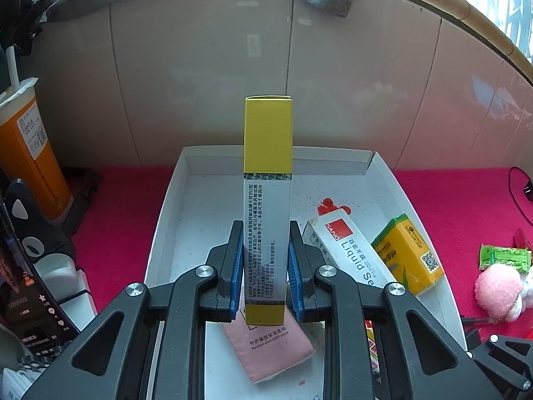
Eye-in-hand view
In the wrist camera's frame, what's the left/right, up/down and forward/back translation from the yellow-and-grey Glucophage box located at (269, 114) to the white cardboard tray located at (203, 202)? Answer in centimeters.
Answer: 7.0cm left, then 5.7cm down, then 15.6cm forward
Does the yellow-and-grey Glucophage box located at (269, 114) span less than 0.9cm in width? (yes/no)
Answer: No
